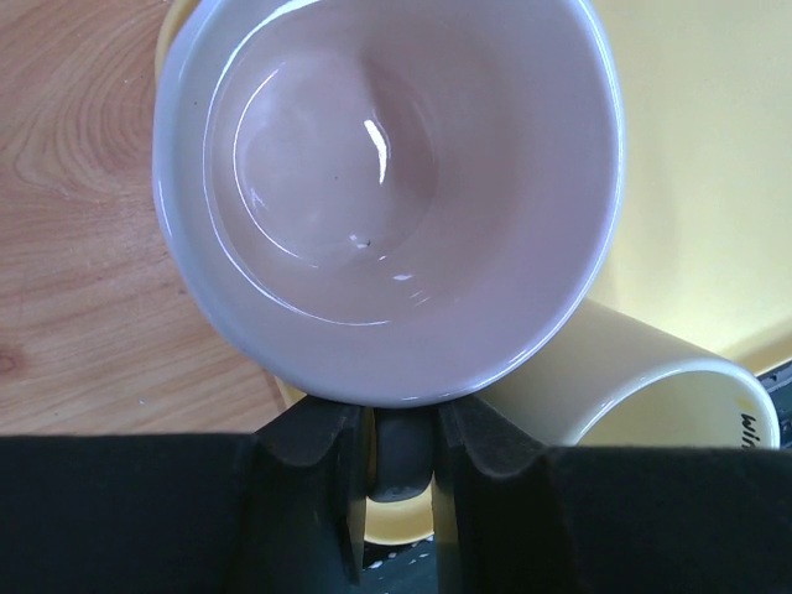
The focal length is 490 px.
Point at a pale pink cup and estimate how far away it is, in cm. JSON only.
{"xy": [389, 178], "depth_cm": 15.5}
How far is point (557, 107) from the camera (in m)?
0.11
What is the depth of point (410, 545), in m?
0.23
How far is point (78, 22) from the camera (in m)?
0.14
